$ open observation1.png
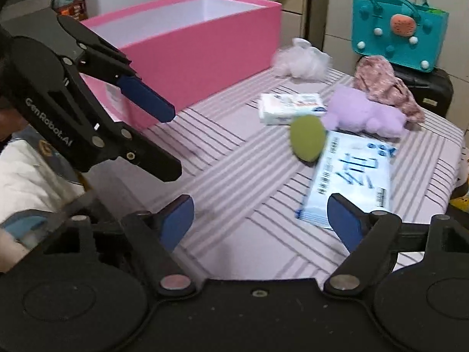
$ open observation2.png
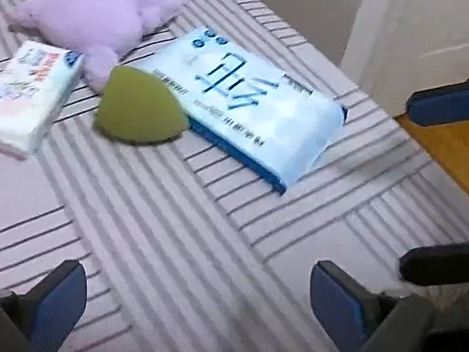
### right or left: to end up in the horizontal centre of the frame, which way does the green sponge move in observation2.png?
right

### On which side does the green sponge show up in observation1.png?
right

